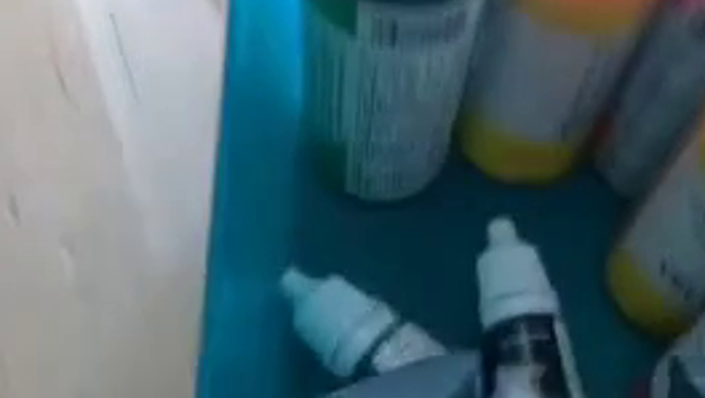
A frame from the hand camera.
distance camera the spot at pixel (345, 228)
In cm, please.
Roughly 20.6 centimetres from the viewpoint.

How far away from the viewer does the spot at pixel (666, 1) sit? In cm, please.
Estimated at 16.1 centimetres.

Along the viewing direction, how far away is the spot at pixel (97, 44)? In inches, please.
Looks like 9.1 inches.

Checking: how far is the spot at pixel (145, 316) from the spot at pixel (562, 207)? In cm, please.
approx 10.0 centimetres

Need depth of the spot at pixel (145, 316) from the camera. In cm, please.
19.7 centimetres or so.

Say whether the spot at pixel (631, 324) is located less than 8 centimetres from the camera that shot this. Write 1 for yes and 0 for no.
0

